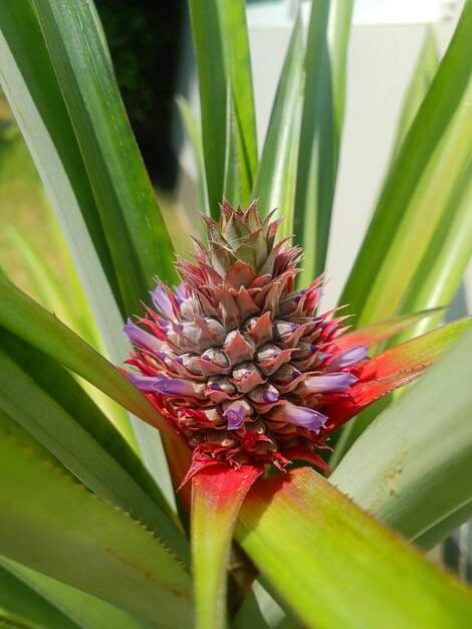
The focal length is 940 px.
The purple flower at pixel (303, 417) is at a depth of 327 millimetres.
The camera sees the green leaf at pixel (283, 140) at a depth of 419 millimetres.
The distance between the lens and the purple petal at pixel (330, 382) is 335 millimetres.
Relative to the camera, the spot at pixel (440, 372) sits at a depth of 262 millimetres.
